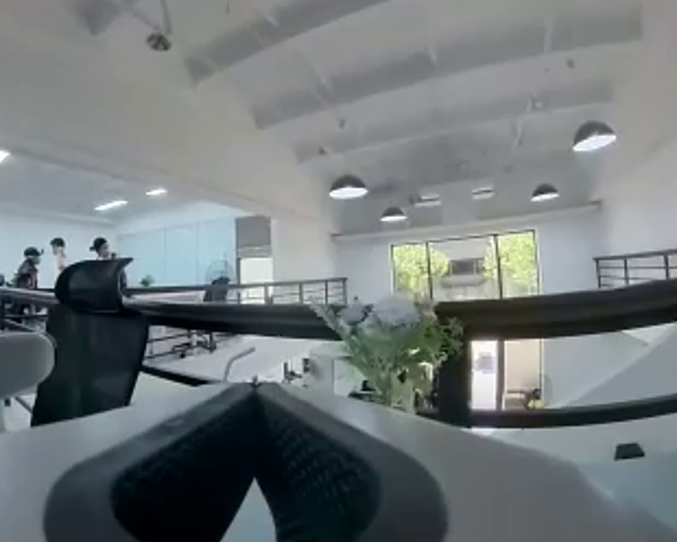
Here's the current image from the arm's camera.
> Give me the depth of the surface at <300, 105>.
It's roughly 456 cm from the lens.
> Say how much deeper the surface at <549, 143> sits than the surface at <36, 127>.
The surface at <549, 143> is 342 cm farther back.
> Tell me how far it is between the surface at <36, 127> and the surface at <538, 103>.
I get 644 cm.
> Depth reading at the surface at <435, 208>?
Depth: 693 cm.
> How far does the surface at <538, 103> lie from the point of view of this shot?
Depth: 441 cm.
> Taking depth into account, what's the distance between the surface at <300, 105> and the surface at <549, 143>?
It comes to 455 cm.
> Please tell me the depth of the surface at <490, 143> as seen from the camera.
That's 572 cm.
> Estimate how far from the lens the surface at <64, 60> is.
Maybe 208 cm.
